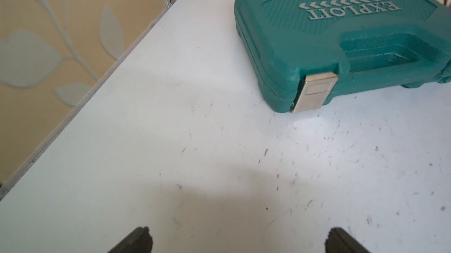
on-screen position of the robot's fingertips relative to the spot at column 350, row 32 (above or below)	below
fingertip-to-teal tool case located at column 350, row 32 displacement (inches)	4.5 to the right, 3.5 up, 5.8 forward
